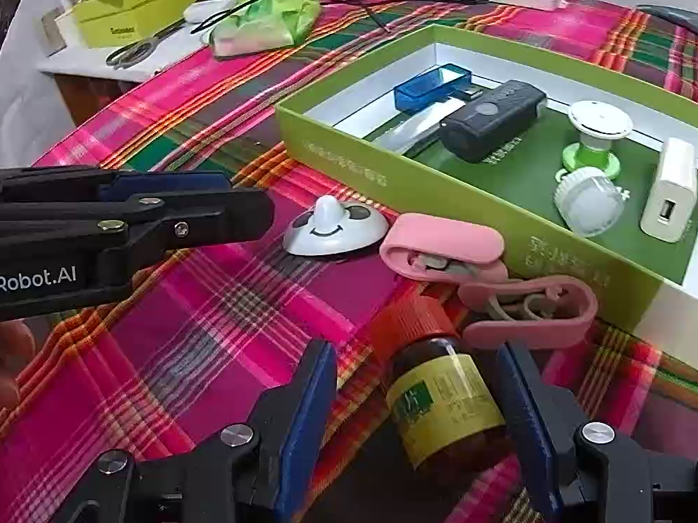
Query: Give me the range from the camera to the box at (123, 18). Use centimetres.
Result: Approximately 48.4 cm.
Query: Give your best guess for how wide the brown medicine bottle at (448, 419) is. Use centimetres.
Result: Approximately 2.8 cm.
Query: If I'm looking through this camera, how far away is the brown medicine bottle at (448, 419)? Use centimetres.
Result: Approximately 10.6 cm.
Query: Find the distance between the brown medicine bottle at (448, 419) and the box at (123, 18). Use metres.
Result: Approximately 0.700 m.
